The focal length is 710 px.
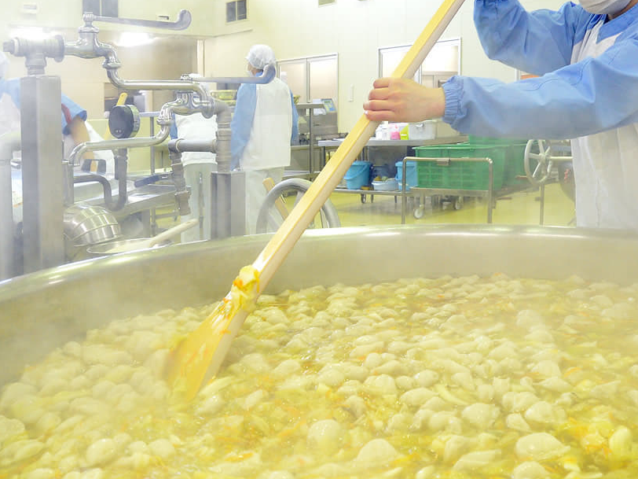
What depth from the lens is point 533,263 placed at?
1358 mm

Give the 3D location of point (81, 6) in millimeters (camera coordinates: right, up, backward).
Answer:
(-675, 676, -2140)

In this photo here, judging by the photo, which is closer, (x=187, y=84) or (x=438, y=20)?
(x=438, y=20)

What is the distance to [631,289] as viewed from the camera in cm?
122

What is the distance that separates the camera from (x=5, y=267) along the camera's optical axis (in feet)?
5.02

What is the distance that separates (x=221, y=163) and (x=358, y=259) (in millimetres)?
471

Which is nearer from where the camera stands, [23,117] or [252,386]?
[252,386]

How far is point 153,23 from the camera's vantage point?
1.40m

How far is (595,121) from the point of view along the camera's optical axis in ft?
4.22

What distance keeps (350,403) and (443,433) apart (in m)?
0.13

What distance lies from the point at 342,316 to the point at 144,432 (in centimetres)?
43

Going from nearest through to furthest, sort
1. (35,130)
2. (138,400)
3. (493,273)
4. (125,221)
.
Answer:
1. (138,400)
2. (35,130)
3. (493,273)
4. (125,221)

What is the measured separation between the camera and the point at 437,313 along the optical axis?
4.07ft

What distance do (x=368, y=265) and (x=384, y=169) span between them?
6.66 meters

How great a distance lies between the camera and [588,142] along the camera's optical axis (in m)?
1.60

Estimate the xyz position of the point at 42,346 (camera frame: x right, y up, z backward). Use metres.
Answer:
(-0.39, -0.15, -1.08)

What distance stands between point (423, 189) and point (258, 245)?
4.21 m

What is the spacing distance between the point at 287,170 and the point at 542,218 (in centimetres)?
253

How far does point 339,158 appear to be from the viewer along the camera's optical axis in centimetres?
118

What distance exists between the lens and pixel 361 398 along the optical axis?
0.92 meters

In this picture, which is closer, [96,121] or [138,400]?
[138,400]

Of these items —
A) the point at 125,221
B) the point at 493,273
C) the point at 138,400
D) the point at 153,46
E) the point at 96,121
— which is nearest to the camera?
the point at 138,400

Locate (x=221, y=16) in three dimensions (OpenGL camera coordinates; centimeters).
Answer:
(-170, 404, -1301)
